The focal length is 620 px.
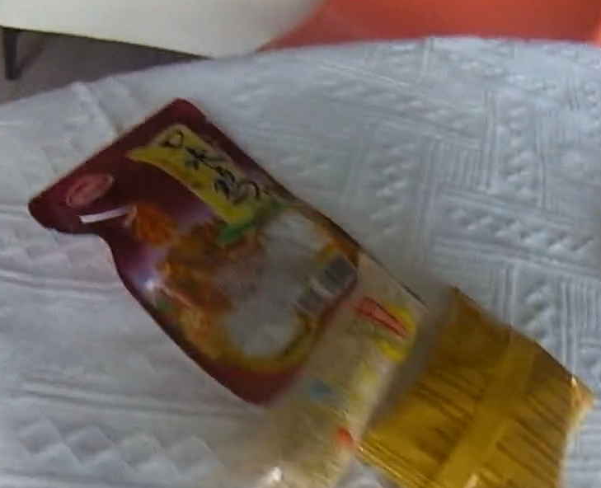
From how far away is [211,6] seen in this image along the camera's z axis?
2.684 feet

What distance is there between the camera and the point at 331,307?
238 millimetres

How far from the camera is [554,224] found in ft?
1.059

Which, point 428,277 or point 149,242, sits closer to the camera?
point 149,242

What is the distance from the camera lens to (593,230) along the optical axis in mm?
332

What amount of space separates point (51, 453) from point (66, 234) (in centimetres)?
9.1

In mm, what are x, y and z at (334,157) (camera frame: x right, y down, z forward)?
(16, -43, 304)

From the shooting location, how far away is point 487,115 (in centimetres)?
36.2

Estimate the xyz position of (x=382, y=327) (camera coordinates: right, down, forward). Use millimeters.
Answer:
(30, 31, 225)

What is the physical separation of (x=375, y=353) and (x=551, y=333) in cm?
11.0

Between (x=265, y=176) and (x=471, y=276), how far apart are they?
4.16 inches

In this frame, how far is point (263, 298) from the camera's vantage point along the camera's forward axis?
23.4 cm

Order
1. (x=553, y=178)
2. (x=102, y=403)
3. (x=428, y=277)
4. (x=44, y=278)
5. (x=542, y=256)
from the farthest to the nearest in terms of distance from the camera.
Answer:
(x=553, y=178) > (x=542, y=256) > (x=428, y=277) > (x=44, y=278) > (x=102, y=403)

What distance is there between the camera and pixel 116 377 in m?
0.210

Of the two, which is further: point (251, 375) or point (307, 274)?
point (307, 274)

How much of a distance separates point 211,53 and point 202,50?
0.014m

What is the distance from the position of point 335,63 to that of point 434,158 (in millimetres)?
82

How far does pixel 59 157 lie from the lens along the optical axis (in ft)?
0.855

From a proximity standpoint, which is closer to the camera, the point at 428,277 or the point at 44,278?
the point at 44,278

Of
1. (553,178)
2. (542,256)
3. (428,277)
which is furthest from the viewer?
(553,178)

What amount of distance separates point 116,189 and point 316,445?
0.415ft

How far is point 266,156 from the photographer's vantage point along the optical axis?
0.293 m

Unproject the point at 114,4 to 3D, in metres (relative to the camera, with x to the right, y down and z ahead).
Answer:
(-0.268, -0.356, 0.824)
